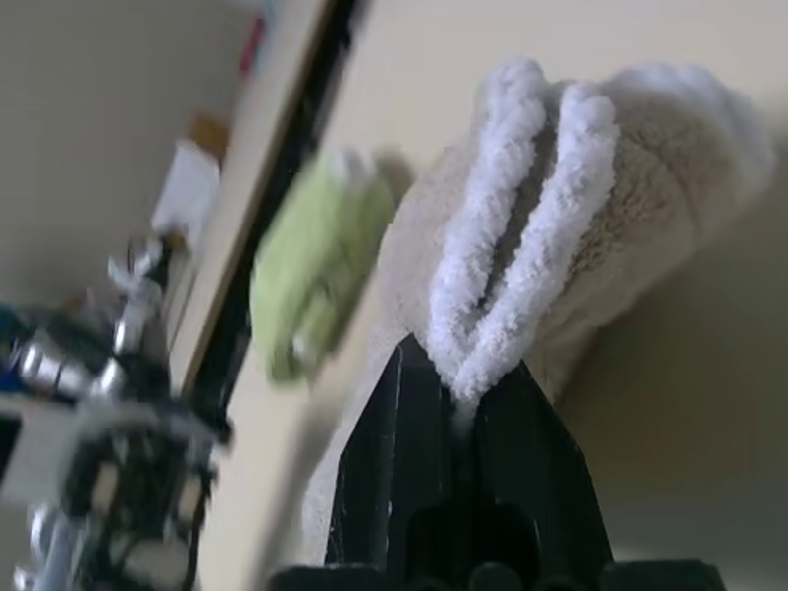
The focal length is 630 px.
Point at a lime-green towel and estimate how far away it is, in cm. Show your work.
Pixel: (320, 248)
Edges: (265, 370), (361, 157)
Apparent size = √((361 − 265)² + (370 − 157)²) = 234 px
True size ≈ 16.4 cm
Distance = focal length × true size ÷ apparent size = 630 × 16.4 ÷ 234 = 44.2 cm
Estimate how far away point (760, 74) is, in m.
0.197
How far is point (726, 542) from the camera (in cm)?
15.2
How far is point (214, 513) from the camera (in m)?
0.562
